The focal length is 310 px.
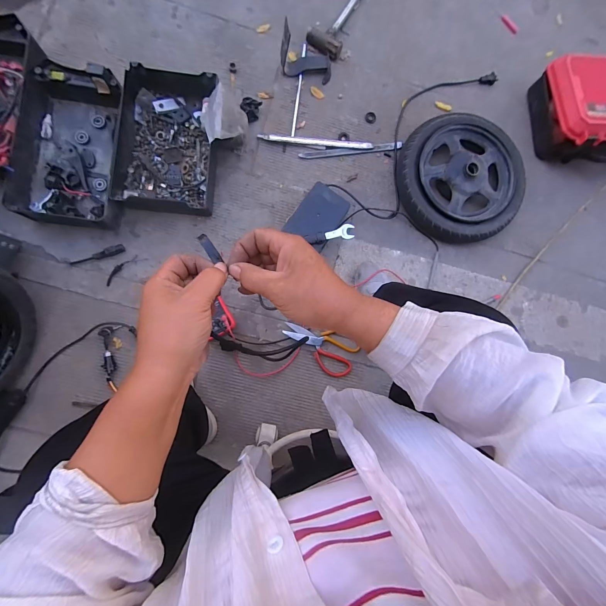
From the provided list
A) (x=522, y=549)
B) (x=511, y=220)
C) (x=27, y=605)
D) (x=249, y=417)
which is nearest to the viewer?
(x=522, y=549)

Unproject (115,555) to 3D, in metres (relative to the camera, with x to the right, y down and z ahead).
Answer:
(-0.139, 0.188, 0.228)

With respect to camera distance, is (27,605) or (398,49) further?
(398,49)

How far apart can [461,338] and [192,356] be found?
0.23 m

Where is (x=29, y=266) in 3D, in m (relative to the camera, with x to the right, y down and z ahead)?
(-0.650, -0.086, 0.729)

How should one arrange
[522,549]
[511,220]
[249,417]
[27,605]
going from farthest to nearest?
[511,220]
[249,417]
[27,605]
[522,549]

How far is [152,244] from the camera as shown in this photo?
2.568 feet

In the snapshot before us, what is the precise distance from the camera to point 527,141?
89.7cm

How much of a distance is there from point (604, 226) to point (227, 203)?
1097 millimetres

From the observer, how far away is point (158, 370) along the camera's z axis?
241mm

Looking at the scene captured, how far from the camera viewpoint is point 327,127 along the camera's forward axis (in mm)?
844

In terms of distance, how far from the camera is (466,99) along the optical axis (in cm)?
90.2

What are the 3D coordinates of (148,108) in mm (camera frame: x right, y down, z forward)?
(-389, -489, 768)

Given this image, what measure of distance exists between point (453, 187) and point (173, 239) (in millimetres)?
749

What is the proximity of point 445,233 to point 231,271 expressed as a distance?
27.66 inches

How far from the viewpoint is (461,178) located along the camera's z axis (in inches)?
31.78

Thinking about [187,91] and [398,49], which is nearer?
[187,91]

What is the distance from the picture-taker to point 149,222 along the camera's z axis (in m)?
0.78

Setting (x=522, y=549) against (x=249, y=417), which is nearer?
(x=522, y=549)

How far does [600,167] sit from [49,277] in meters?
1.50

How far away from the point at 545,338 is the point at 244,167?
0.96 meters

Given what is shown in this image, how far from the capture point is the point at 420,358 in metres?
0.27

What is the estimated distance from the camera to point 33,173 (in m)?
0.73
